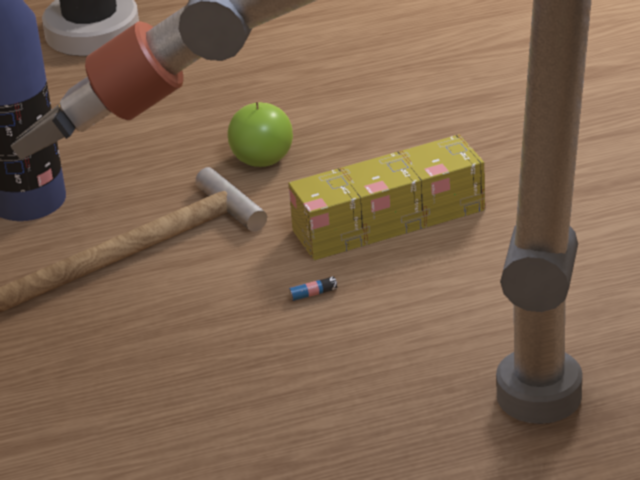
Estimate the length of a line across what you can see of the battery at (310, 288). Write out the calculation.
True span ≈ 5.3 cm
Opposite edges: (289, 294), (336, 282)
Span in pixels = √((336 - 289)² + (294 - 282)²) = 49 px
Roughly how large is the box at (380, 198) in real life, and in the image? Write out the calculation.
True span ≈ 21.9 cm
Opposite edges: (292, 224), (484, 169)
Span in pixels = √((484 - 292)² + (224 - 169)²) = 200 px
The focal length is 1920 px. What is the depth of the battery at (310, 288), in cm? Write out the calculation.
Depth = focal length × true span / span in pixels = 1920 × 5.3 / 49 = 207.7 cm
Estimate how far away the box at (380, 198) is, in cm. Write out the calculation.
Depth = focal length × true span / span in pixels = 1920 × 21.9 / 200 = 210.2 cm
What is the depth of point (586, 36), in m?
1.618
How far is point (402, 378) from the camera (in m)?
1.911
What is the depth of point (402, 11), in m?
2.509
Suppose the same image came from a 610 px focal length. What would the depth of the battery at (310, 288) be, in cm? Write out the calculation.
Depth = focal length × true span / span in pixels = 610 × 5.3 / 49 = 66.0 cm
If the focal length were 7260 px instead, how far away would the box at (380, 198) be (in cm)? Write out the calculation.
Depth = focal length × true span / span in pixels = 7260 × 21.9 / 200 = 795.0 cm
